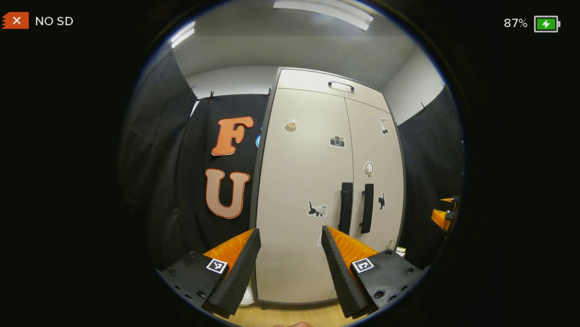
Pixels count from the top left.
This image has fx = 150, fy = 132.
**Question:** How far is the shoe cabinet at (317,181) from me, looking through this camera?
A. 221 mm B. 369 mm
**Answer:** B

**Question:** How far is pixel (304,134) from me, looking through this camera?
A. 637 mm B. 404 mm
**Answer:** B

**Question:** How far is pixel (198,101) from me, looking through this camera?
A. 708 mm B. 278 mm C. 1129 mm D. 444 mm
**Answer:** C

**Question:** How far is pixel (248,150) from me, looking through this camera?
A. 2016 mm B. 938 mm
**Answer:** B

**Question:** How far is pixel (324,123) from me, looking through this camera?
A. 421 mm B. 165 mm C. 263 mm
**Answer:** A

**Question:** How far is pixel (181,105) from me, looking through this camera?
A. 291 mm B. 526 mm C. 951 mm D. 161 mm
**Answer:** C

